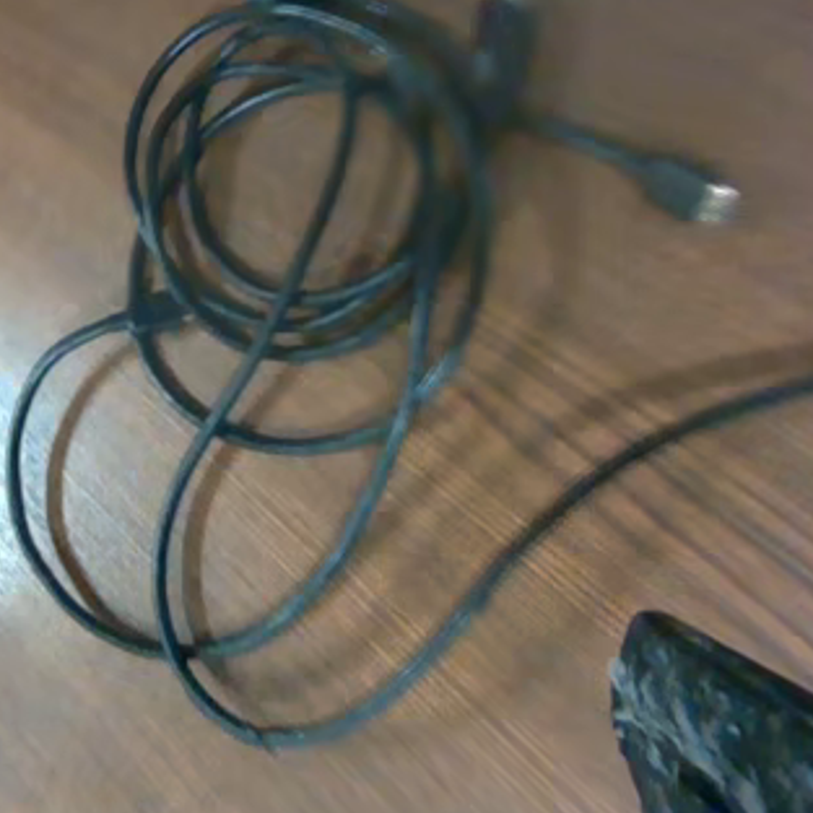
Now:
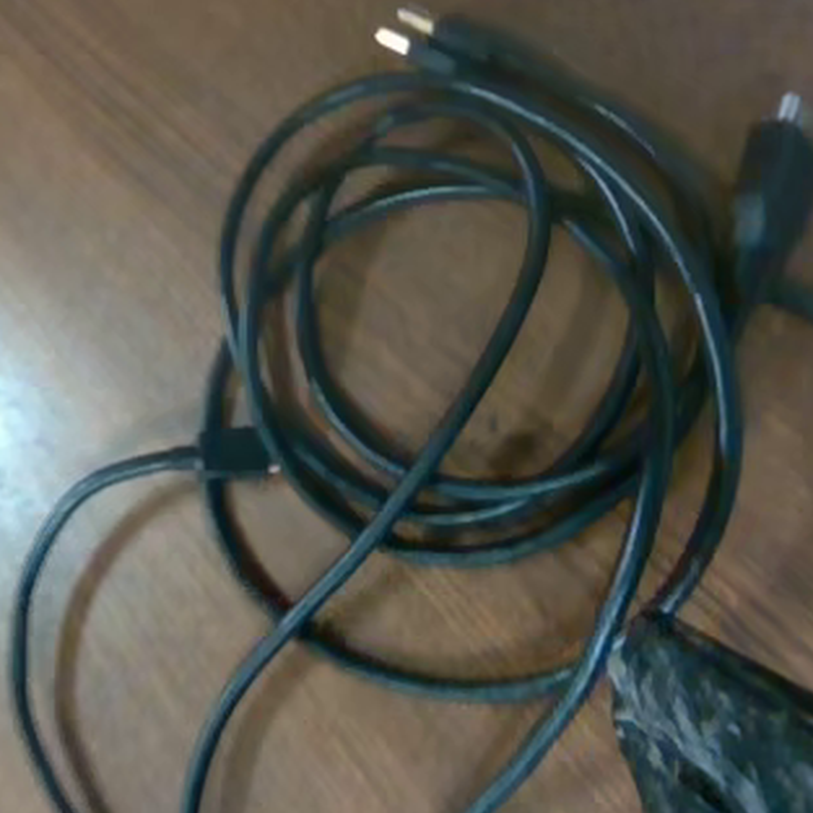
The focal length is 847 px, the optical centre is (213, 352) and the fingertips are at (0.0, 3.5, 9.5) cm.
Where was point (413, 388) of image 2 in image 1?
[281, 240]
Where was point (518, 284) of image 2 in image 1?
[337, 144]
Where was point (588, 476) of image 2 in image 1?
[400, 268]
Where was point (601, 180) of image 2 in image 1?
[387, 62]
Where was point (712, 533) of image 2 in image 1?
[481, 285]
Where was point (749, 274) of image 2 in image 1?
[488, 104]
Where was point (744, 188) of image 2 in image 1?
[479, 45]
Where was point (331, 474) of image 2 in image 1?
[228, 311]
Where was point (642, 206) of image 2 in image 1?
[417, 74]
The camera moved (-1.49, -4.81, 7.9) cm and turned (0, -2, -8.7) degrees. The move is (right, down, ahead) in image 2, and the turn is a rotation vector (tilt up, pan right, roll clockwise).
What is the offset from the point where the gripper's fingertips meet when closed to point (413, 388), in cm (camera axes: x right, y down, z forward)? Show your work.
Match in image 1: (281, 240)
Lens distortion: small
Without the rotation = (281, 240) rotated by (0, 2, 8.7) degrees = (327, 253)
Shift in y = 253 - 388 = -135 px
Pixels from centre = 253 - 352 = -99 px
Depth = (focal length × move down - pixels from centre × move ahead) / shift = (847 × (-4.81) - (-99) × 7.9) / (-135) = (-4074.07 - (-782.1)) / (-135) = -3291.97 / (-135) = 24.4 cm
Right of the camera = (x - centre x) × depth / focal length = (413 - 213) × 24.4 / 847 = 5.8 cm
Down from the camera = (y - centre y) × depth / focal length = (388 - 352) × 24.4 / 847 = 1.0 cm
Offset = (right, down, depth) - fingertips = (5.8, 1.0, 24.4) - (0.0, 3.5, 9.5) = (5.8, -2.5, 14.9) cm
Would the fingertips close on that exact spot? no
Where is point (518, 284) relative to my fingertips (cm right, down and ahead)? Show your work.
Match in image 1: (337, 144)
Lens distortion: small
Without the rotation = (337, 144) rotated by (0, 2, 8.7) degrees = (398, 166)
Shift in x = 398 - 518 = -120 px
Pixels from centre = 398 - 213 = 185 px
Depth = (focal length × move right - pixels from centre × move ahead) / shift = (847 × (-1.49) - 185 × 7.9) / (-120) = (-1262.03 - 1461.5) / (-120) = -2723.53 / (-120) = 22.7 cm
Right of the camera = (x - centre x) × depth / focal length = (518 - 213) × 22.7 / 847 = 8.2 cm
Down from the camera = (y - centre y) × depth / focal length = (284 - 352) × 22.7 / 847 = -1.8 cm
Offset = (right, down, depth) - fingertips = (8.2, -1.8, 22.7) - (0.0, 3.5, 9.5) = (8.2, -5.3, 13.2) cm
Would the fingertips close on that exact spot? no
